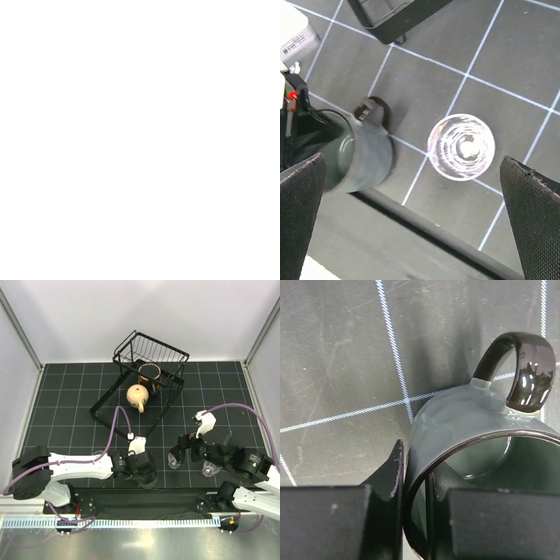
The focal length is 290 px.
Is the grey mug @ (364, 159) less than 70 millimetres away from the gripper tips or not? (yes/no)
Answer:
no
